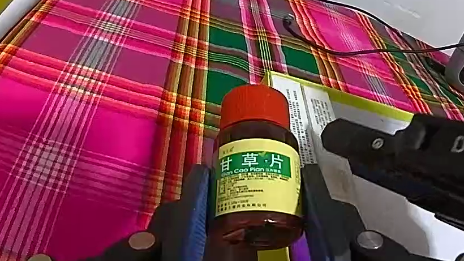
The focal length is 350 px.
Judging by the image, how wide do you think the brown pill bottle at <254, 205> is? 0.028 m.
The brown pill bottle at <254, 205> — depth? 0.098 m.
